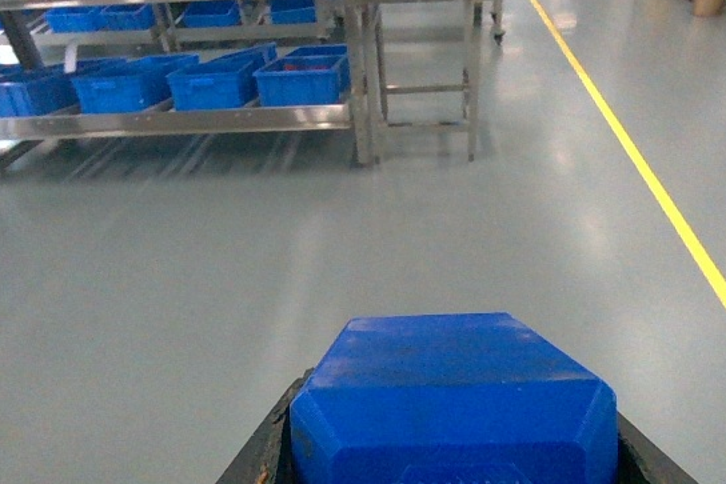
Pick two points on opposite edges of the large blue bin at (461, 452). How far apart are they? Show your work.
Real size ≈ 4.4 cm
Endpoints: (292, 452), (617, 452)
Size in pixels = 617 − 292 = 325 px
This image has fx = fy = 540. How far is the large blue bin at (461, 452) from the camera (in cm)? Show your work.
Distance from the camera = focal length × real size ÷ size in pixels = 540 × 4.4 ÷ 325 = 7.3 cm
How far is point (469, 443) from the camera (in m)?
0.066
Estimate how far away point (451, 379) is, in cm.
7.6
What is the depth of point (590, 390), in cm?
7.4
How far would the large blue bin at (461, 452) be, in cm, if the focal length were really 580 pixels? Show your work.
Distance from the camera = focal length × real size ÷ size in pixels = 580 × 4.4 ÷ 325 = 7.9 cm
